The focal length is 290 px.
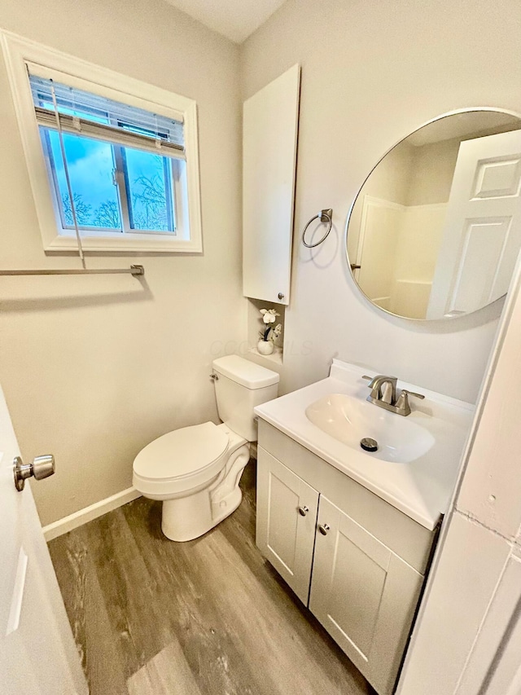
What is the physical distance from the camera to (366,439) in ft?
3.54

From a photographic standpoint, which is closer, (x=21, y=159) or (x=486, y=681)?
(x=486, y=681)

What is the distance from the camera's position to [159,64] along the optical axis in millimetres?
1289

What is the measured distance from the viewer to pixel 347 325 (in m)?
1.29

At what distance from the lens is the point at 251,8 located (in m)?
1.27

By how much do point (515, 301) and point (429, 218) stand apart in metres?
0.69

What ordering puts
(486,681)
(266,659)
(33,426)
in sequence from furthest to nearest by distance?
(33,426) > (266,659) > (486,681)

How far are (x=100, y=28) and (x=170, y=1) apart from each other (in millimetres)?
345

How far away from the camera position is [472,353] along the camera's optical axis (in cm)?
94

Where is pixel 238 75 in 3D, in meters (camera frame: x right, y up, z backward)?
(-0.12, 1.45, -1.53)

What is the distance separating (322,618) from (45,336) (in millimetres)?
1561

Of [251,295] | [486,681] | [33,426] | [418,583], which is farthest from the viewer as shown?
[251,295]

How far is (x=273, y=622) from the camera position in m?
1.15

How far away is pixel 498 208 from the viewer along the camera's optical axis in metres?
0.85

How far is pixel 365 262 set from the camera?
3.84 feet

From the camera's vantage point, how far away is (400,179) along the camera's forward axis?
1.04 meters

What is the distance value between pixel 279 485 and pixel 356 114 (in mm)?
1461

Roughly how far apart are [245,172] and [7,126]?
102cm

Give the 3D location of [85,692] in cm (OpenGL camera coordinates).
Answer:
(-55, -109, -90)

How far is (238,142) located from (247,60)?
35 cm

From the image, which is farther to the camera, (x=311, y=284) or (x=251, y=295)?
(x=251, y=295)

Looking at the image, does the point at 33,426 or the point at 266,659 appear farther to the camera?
the point at 33,426

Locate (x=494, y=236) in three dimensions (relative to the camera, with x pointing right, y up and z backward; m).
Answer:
(0.70, 0.33, -0.86)
